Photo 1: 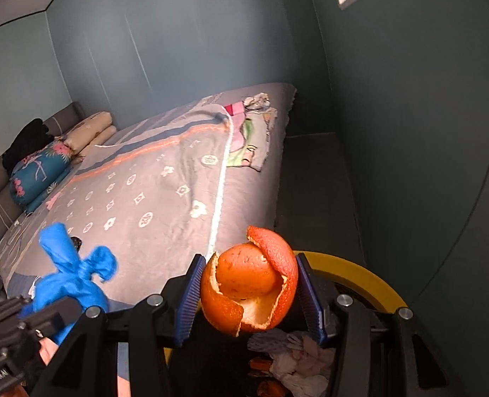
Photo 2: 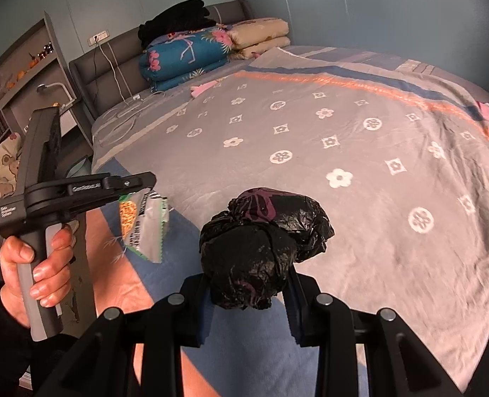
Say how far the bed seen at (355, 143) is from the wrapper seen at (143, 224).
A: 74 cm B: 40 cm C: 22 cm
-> B
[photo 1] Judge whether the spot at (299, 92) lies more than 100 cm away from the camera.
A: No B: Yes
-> B
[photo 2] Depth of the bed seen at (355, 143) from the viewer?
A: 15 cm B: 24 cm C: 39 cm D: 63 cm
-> C
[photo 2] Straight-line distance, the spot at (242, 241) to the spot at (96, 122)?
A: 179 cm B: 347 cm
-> A
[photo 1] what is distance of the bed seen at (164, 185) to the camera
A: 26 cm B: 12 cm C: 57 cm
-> C
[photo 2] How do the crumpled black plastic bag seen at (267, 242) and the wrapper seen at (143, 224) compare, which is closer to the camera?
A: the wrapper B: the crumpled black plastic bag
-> B
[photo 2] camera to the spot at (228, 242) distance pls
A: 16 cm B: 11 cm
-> B
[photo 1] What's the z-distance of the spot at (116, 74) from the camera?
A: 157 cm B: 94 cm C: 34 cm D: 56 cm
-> A
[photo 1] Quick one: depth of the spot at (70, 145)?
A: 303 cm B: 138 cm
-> B
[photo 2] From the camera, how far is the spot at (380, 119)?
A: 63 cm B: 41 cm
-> B
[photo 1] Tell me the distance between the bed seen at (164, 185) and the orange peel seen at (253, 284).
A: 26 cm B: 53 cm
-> B
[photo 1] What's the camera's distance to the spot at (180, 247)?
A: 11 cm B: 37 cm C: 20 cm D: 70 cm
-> B
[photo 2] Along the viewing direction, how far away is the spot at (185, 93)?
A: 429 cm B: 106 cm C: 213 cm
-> B
